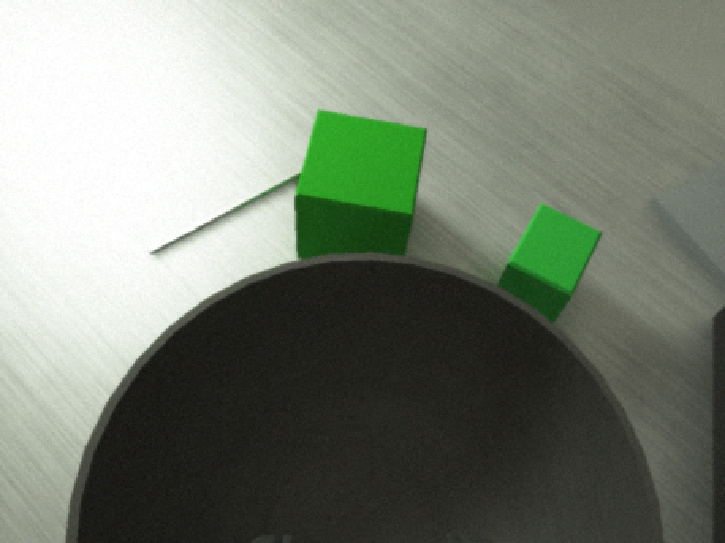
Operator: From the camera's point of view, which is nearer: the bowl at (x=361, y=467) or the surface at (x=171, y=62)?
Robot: bowl at (x=361, y=467)
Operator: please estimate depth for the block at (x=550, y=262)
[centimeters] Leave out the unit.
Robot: 28
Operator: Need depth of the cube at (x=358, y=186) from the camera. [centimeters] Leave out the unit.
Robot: 28
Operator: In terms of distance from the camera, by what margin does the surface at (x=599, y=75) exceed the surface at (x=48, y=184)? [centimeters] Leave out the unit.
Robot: 6
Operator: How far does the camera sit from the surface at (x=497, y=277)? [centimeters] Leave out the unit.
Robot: 32
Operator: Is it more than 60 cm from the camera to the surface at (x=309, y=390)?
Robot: no
